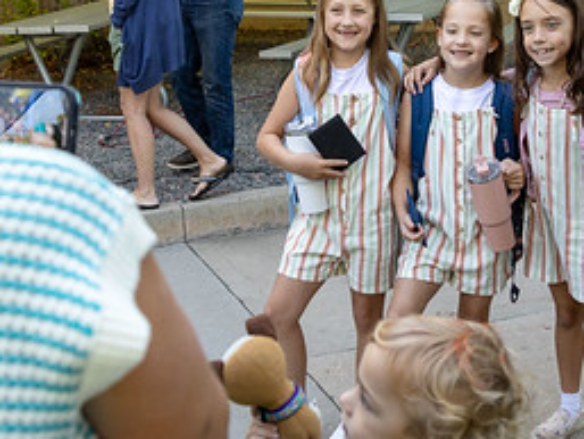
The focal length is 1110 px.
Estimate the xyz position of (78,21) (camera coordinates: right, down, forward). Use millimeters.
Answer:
(-1567, -1450, 8108)

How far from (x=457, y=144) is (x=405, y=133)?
191 mm

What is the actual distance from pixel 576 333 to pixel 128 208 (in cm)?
298

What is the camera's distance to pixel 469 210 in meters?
3.60

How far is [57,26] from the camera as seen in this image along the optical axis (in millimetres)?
7779

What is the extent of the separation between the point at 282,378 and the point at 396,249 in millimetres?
2158

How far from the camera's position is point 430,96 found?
3.64 meters

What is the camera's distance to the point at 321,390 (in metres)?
4.26

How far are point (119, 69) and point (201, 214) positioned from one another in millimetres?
925

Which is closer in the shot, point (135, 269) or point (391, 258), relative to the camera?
point (135, 269)

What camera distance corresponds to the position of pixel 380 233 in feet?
12.2

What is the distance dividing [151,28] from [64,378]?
17.2 ft

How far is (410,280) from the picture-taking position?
364cm

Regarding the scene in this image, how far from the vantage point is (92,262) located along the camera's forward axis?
0.99 meters

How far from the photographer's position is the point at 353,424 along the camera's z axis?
6.11 feet

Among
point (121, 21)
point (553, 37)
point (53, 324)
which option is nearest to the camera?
point (53, 324)

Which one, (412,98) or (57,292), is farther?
(412,98)

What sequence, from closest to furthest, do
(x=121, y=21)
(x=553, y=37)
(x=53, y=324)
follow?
1. (x=53, y=324)
2. (x=553, y=37)
3. (x=121, y=21)

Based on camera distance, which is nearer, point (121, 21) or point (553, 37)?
point (553, 37)

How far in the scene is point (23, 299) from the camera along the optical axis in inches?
38.1

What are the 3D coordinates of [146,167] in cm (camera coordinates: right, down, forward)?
(-80, -29, 607)

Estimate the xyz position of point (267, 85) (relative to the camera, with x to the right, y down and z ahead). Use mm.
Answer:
(-231, -1233, 10196)

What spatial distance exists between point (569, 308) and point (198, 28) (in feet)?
12.6
